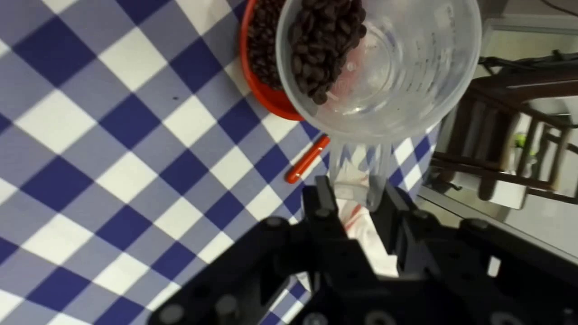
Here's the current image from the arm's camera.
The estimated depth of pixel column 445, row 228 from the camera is 12.6 cm.
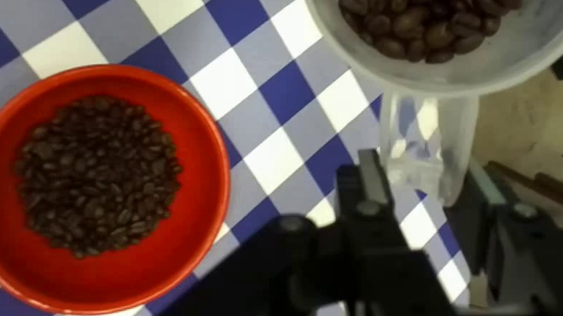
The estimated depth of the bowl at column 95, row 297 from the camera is 36.2 cm.
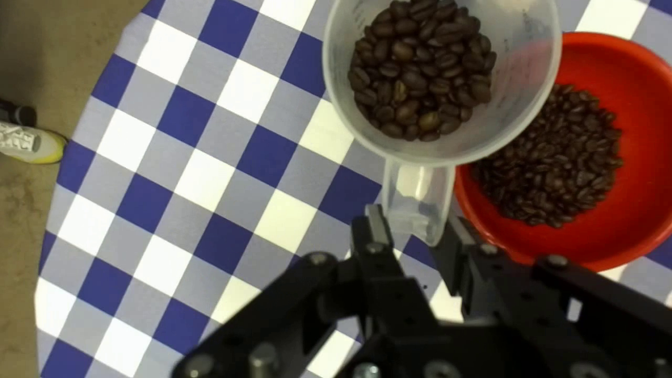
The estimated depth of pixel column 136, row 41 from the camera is 34.4 cm.
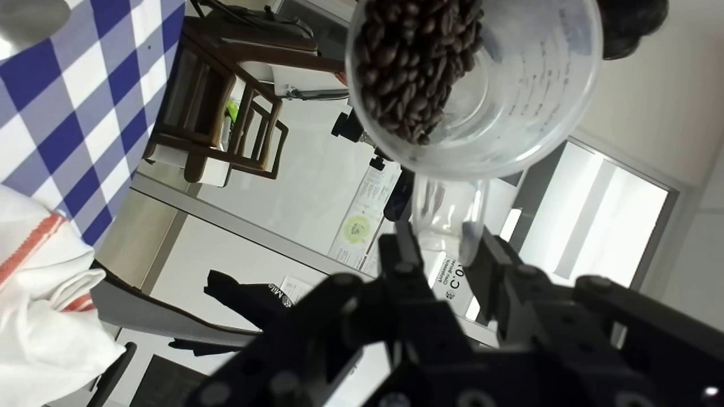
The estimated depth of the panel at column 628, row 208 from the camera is 268.2 cm.
